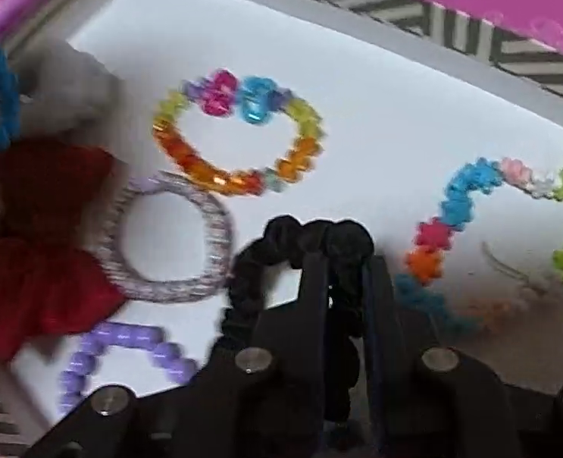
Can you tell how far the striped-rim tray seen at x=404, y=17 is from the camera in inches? About 6.6 inches
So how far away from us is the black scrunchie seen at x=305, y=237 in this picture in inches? About 5.6 inches
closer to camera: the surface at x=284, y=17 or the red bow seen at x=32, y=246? The red bow seen at x=32, y=246
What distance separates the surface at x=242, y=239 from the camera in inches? About 6.9 inches
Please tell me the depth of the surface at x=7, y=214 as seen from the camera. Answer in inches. About 6.9 inches
